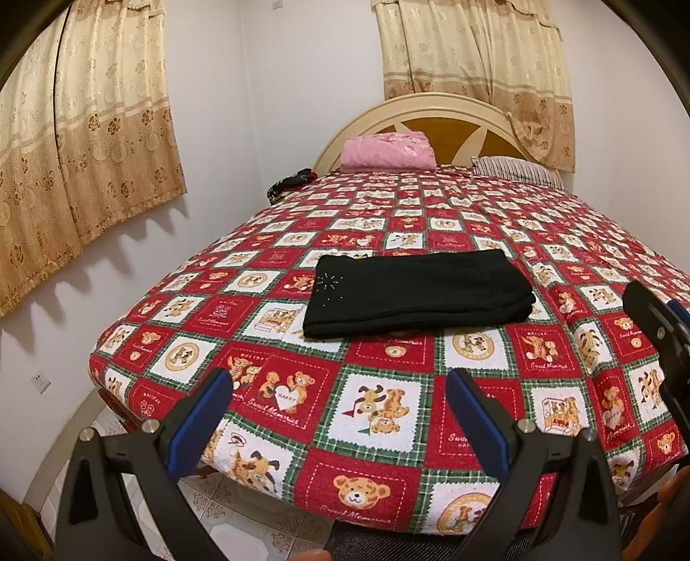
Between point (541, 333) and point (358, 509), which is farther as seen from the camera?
point (541, 333)

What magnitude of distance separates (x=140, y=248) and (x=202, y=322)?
1.131m

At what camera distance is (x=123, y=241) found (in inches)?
38.30

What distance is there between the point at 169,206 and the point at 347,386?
4.878ft

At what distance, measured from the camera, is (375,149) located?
1.353m

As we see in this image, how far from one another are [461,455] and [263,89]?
240.9cm

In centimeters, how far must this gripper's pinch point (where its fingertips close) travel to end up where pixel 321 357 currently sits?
15.9

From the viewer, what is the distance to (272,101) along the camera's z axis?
1652 millimetres

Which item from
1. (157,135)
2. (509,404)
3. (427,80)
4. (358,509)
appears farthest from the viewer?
(427,80)

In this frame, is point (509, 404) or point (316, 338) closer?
point (509, 404)

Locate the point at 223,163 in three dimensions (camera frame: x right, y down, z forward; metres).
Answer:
(-0.793, -0.915, 1.558)

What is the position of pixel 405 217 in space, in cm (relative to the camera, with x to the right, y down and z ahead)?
(17.1, -19.5, 63.2)

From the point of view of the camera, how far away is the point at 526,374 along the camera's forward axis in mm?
217

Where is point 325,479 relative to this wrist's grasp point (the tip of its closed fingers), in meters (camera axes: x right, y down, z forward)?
(-0.009, 0.112, 0.043)

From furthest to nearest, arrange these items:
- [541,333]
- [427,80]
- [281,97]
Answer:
[281,97]
[427,80]
[541,333]

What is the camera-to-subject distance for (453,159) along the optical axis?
5.017 ft

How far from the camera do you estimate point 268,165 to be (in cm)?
194.6

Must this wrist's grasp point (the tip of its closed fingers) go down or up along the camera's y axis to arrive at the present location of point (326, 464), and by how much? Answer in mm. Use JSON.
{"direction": "down", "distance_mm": 103}

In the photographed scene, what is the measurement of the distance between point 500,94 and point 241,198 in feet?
6.790

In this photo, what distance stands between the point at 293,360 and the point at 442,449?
0.181 meters

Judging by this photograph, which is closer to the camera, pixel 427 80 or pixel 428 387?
pixel 428 387

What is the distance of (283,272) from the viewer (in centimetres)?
46.8

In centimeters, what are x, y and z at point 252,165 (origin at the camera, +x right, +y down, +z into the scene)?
(-67.3, -103.4, 186.5)

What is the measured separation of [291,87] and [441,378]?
2.192 m

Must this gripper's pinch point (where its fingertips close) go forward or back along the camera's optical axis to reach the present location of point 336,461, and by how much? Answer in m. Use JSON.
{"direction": "forward", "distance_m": 0.055}

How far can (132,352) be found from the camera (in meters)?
0.312

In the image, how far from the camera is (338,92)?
59.73 inches
